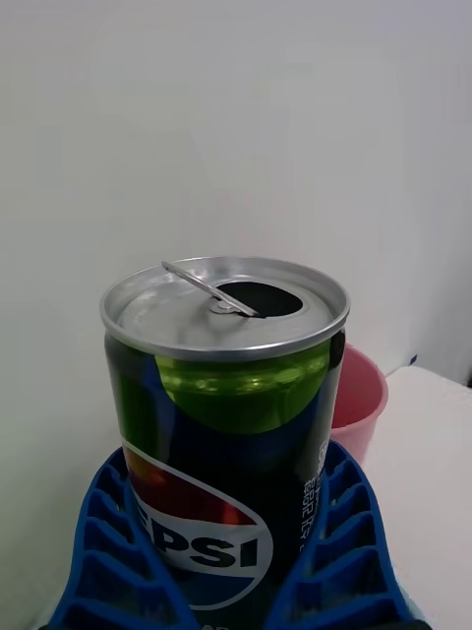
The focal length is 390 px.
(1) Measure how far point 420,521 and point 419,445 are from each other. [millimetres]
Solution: That's roughly 146 millimetres.
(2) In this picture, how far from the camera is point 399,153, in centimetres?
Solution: About 47.9 centimetres from the camera.
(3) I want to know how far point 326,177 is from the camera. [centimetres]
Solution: Looks like 40.7 centimetres.
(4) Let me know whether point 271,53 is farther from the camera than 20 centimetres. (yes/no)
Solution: Yes.
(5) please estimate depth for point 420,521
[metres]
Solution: The depth is 0.464 metres.
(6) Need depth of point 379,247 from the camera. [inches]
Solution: 21.0 inches from the camera.
